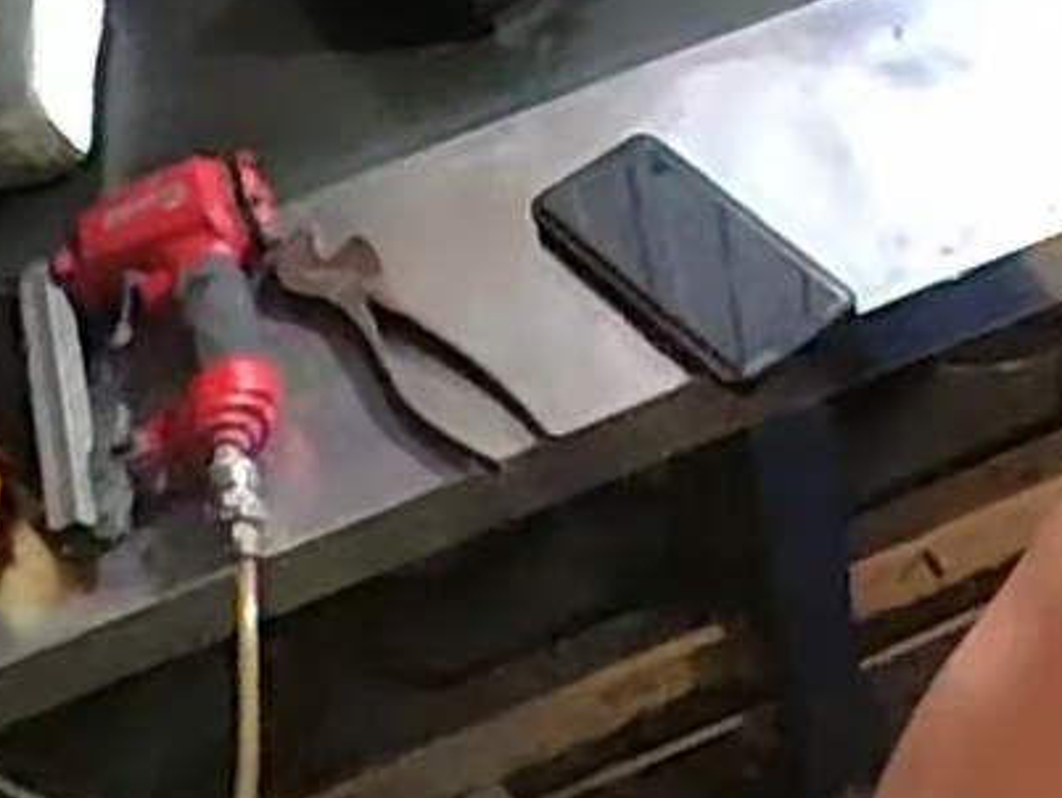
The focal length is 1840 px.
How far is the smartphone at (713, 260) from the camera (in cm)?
96.7
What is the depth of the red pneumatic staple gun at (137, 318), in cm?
92.1
